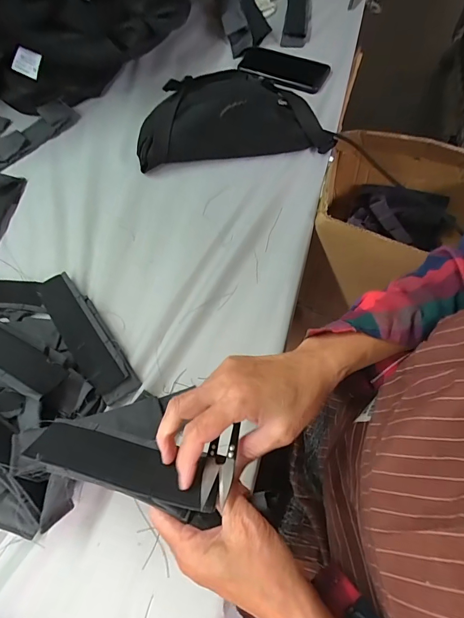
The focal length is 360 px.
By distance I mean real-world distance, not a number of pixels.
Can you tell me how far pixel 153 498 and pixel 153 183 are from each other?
1.523ft

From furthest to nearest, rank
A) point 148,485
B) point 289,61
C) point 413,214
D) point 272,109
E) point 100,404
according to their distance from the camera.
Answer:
point 413,214 > point 289,61 > point 272,109 > point 100,404 > point 148,485

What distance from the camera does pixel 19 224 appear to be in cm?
55.7

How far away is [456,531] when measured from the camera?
179 millimetres

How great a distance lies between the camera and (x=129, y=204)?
0.560m

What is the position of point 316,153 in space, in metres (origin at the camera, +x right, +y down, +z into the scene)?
(0.136, -0.250, 0.578)

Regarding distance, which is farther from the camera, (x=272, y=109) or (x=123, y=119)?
(x=123, y=119)

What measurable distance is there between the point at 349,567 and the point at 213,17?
940 millimetres

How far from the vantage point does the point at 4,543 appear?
375mm

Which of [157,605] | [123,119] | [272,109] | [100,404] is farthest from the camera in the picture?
[123,119]

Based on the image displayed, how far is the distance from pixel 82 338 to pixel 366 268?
0.406 metres

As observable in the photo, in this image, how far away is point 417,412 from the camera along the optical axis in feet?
0.747

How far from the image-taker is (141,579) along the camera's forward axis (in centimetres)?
35.9

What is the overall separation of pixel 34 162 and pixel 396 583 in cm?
72.2

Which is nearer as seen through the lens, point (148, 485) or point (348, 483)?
point (148, 485)

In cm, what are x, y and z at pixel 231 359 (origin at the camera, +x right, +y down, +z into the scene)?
(-0.1, 4.2, 29.8)

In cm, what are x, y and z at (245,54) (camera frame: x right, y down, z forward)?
(2.4, -46.8, 66.2)

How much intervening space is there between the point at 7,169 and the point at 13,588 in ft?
1.933

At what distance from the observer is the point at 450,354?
247 mm

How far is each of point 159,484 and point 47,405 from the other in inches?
7.67

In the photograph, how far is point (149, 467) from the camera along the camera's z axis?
0.291 m

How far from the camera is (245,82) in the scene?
23.10 inches

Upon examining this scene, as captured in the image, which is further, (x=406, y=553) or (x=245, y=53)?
(x=245, y=53)
